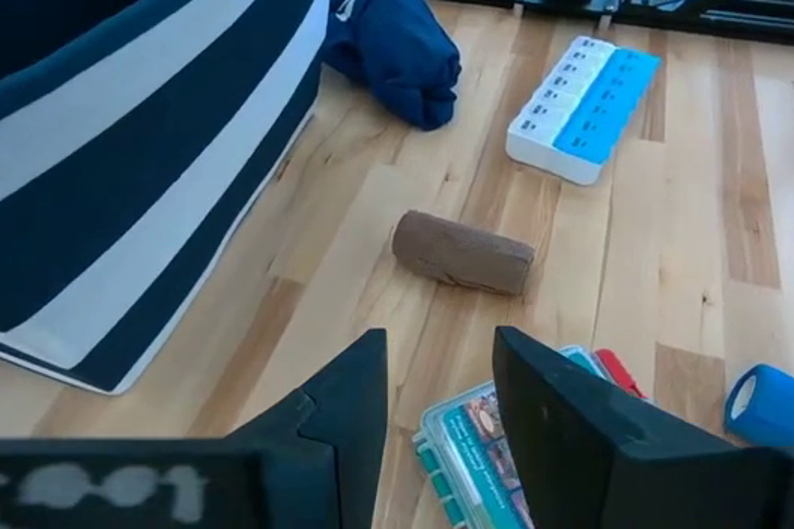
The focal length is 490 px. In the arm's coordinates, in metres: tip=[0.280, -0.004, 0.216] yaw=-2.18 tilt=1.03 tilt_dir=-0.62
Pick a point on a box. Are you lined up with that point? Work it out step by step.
Box: at (480, 447)
Spot straight below the gripper: below the picture
Gap right in the picture ≈ 0.035 m
Gap up in the picture ≈ 0.037 m
Picture right, in the arm's axes = (cos(yaw), sin(yaw)) = (cos(-2.18), sin(-2.18)) = (-0.572, -0.820)
Picture up, in the arm's axes = (-sin(yaw), cos(yaw)) = (0.820, -0.572)
Move = gap right × picture right + gap up × picture up = 0.035 × (-0.572, -0.820) + 0.037 × (0.820, -0.572) = (0.010, -0.050) m
New position = tip + move = (0.280, -0.004) + (0.010, -0.050) = (0.290, -0.054) m
Distance to move = √(0.010² + (-0.050)²) = 0.051 m
Lined up (within 0.02 m)? 0.051 ≥ 0.02, so no
